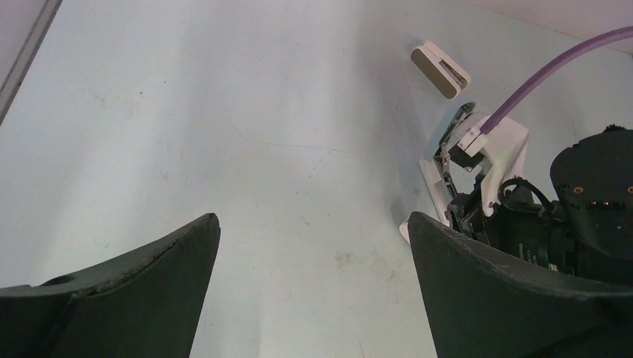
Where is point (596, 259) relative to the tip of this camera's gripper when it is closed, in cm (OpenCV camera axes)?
(18.9, 3.6, 6.4)

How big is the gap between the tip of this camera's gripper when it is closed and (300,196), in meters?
0.253

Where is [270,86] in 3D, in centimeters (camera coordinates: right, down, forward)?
(-6.7, -13.0, 44.3)

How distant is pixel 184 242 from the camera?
0.353 ft

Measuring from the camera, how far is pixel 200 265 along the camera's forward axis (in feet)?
0.405

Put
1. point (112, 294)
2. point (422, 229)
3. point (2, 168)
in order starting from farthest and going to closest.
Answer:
point (2, 168) → point (422, 229) → point (112, 294)

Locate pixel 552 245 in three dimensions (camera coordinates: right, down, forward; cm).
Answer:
(17.6, 4.9, 23.8)

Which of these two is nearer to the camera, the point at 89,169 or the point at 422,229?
the point at 422,229

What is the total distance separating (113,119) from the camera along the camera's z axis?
371 millimetres

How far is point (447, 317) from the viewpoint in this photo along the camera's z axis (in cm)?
10.5

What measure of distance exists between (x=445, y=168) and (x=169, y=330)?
0.409 metres

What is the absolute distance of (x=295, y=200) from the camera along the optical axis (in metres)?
0.399

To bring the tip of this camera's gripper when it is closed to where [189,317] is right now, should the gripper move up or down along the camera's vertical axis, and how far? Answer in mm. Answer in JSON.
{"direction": "down", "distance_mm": 31}

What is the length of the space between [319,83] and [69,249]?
0.361 m

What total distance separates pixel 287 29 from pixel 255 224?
0.994ft

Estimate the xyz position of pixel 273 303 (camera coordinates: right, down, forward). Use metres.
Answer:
(-0.050, 0.136, 0.352)

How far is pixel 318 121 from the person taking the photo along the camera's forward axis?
44.6 centimetres

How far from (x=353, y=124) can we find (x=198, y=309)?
37.5 cm

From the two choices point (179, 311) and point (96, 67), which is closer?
point (179, 311)

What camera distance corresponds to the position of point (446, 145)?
0.432 meters

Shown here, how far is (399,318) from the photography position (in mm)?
385

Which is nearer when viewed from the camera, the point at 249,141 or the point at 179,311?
the point at 179,311

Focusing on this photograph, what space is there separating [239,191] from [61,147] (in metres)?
0.195

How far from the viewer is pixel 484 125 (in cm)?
24.9

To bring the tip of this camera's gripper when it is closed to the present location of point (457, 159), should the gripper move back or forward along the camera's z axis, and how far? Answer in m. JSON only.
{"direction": "forward", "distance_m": 0.114}

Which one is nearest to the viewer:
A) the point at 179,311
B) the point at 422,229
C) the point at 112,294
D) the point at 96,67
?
the point at 112,294

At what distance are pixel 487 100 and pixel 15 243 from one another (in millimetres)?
668
